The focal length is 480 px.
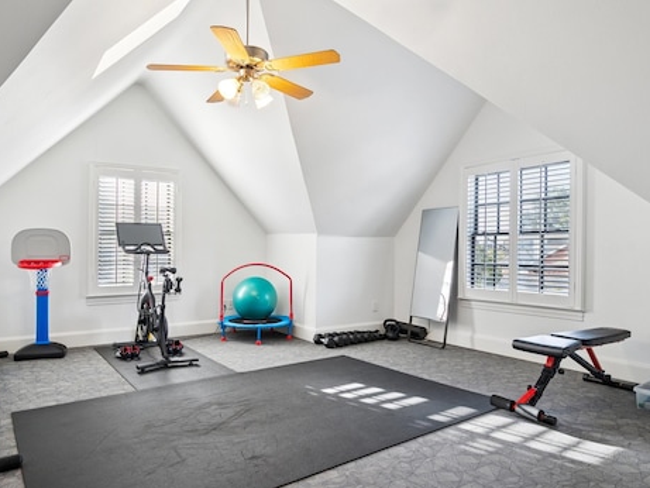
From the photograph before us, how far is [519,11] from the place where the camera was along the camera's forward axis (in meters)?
2.56

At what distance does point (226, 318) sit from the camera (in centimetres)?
676

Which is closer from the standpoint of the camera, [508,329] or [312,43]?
[312,43]

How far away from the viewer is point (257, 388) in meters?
4.40

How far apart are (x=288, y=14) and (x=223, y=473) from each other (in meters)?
3.67

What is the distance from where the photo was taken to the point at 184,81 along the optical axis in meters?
5.57

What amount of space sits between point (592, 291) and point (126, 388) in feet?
15.9

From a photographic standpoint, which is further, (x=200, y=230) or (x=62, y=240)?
(x=200, y=230)

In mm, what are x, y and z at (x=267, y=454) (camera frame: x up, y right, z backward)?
(-1340, -376, -3044)

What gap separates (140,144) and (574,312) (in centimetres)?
572

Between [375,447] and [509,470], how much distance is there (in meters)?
0.79

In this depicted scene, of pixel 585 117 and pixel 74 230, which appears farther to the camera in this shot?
pixel 74 230

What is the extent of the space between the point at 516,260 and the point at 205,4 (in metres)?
4.46

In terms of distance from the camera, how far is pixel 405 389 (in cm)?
453

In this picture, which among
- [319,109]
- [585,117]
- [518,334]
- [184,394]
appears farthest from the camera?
[518,334]

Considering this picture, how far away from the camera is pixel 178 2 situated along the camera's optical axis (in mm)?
3564

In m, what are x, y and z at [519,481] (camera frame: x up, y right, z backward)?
(-1.35, 1.09, -2.86)

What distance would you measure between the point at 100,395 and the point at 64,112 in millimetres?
2457

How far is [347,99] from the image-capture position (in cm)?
500

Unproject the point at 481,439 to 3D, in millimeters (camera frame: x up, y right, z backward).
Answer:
(-1345, 1065, -3450)

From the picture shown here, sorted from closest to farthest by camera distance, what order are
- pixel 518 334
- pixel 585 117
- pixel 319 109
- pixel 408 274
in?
pixel 585 117 < pixel 319 109 < pixel 518 334 < pixel 408 274

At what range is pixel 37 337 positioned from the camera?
17.4 ft

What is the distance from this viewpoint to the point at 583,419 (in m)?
3.91
